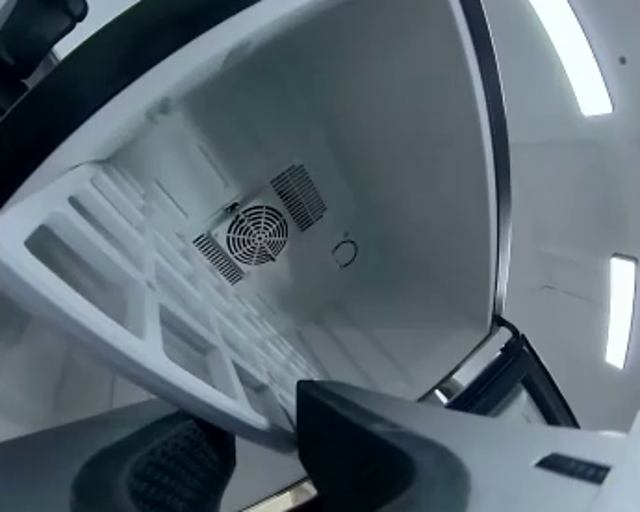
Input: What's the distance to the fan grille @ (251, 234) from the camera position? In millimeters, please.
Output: 334
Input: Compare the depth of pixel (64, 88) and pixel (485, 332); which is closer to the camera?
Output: pixel (64, 88)
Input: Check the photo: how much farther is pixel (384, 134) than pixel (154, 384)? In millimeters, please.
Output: 188
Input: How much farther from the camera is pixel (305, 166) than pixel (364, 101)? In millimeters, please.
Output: 103
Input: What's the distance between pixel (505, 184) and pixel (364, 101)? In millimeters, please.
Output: 133
